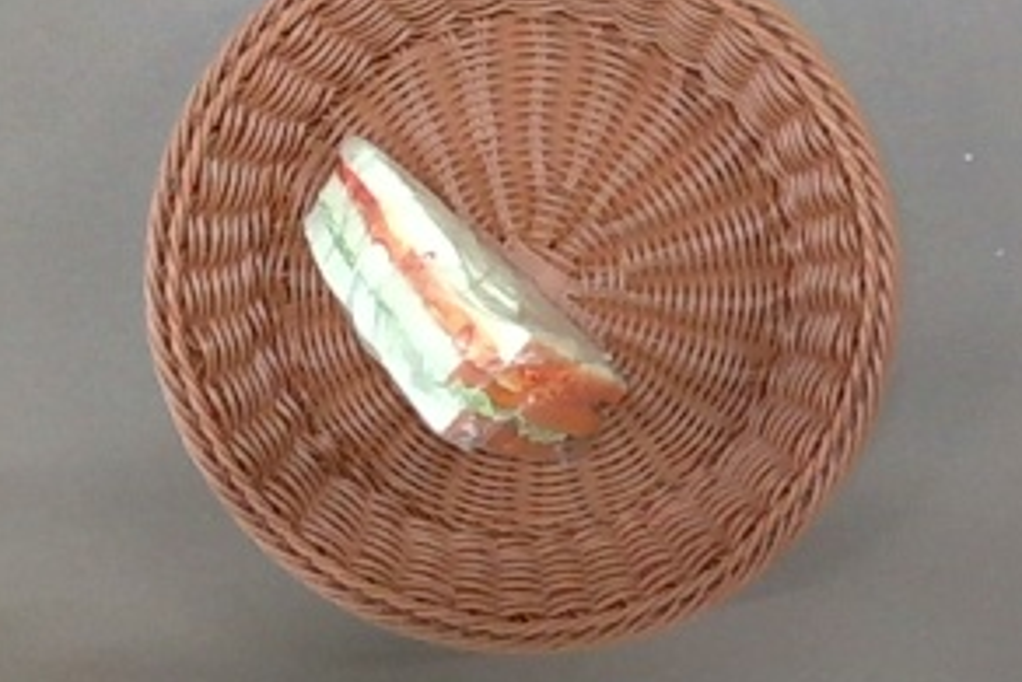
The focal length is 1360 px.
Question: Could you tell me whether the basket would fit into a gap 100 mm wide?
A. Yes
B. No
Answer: B

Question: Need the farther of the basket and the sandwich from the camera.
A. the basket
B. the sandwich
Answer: A

